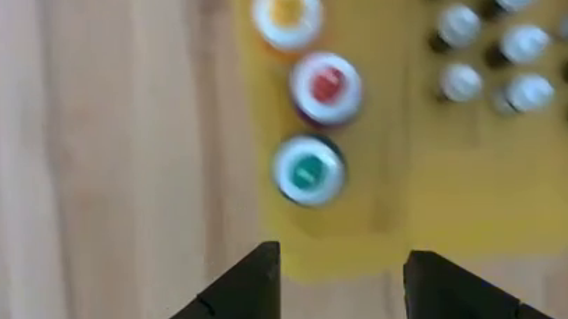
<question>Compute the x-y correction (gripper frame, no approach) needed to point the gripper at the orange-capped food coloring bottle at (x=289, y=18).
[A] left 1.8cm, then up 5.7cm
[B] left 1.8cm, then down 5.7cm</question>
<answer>A</answer>
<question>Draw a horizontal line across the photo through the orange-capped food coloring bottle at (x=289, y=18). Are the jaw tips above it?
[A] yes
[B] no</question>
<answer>B</answer>
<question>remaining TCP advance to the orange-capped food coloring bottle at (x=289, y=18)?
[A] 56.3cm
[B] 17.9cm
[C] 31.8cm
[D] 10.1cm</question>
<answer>D</answer>
